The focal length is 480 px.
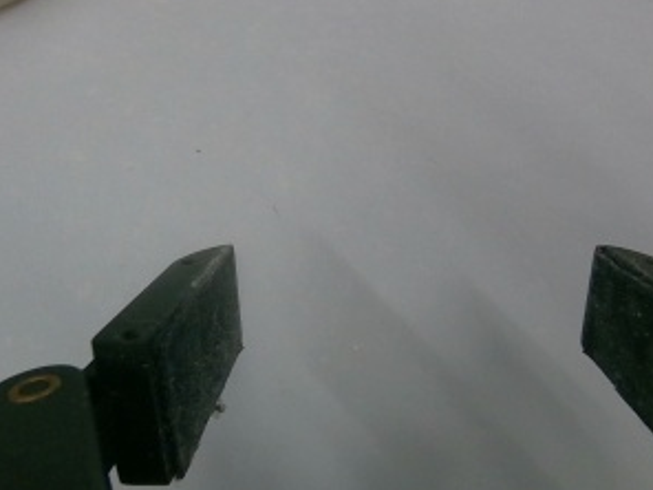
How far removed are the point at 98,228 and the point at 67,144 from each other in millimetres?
30

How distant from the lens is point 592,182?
13.4cm

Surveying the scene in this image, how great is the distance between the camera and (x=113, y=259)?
0.443 ft

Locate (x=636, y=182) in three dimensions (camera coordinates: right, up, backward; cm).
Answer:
(9.2, 1.9, -13.3)

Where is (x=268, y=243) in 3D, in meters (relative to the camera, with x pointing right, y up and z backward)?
(-0.016, 0.000, -0.134)

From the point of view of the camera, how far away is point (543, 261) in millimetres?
127

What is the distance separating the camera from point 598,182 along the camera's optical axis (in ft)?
0.438

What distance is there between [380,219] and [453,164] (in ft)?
0.092

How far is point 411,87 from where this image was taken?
0.486 ft

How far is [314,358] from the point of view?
12.2 cm

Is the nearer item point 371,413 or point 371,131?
point 371,413

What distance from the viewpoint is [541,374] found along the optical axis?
11.7 cm

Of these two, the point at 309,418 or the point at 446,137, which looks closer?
the point at 309,418

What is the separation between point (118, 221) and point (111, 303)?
2.3cm

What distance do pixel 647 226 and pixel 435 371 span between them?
0.075m

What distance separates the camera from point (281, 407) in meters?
0.118

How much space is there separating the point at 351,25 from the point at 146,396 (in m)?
0.134

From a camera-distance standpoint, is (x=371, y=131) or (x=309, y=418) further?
(x=371, y=131)

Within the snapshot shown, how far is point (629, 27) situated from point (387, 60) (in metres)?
0.083

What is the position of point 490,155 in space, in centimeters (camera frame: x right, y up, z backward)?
(4.9, 2.7, -13.8)

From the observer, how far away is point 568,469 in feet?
0.361
